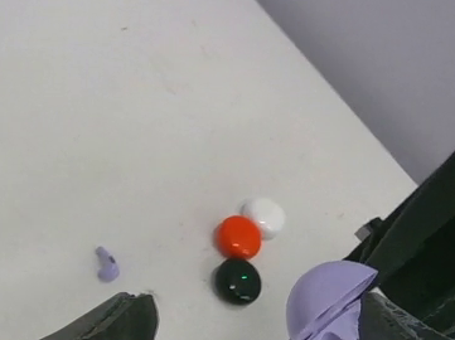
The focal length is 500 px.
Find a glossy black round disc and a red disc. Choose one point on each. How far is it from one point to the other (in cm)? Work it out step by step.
Glossy black round disc: pixel (237, 278), depth ≈ 48.0 cm
Red disc: pixel (237, 234), depth ≈ 50.7 cm
Difference in the image plane ≈ 4.3 cm
Depth difference = 50.7 − 48.0 = 2.7 cm
Distance = √(difference in the image plane² + depth difference²) = √(4.3² + 2.7²) = 5.1 cm
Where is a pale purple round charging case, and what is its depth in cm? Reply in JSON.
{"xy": [323, 307], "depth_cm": 17.6}
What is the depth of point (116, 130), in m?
0.515
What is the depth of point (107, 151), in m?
0.496
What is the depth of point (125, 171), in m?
0.495
